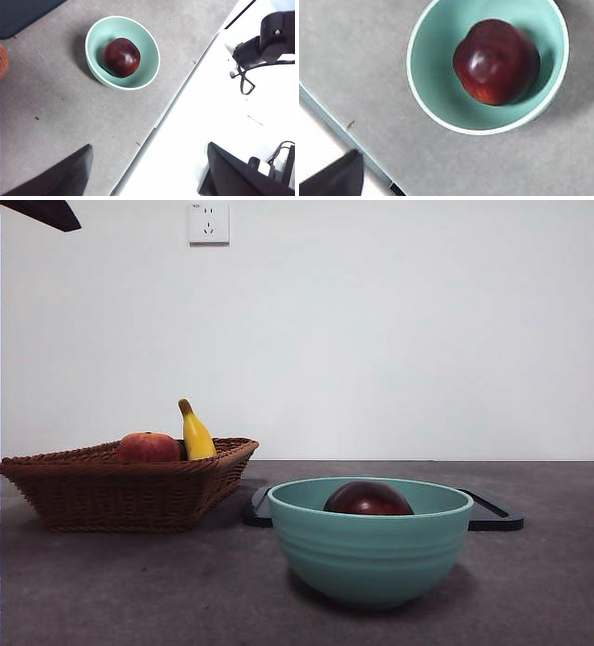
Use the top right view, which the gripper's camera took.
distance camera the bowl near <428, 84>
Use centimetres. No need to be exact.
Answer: 35 cm.
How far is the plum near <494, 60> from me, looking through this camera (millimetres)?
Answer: 325 mm.
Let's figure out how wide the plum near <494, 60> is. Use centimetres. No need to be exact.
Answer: 6 cm.
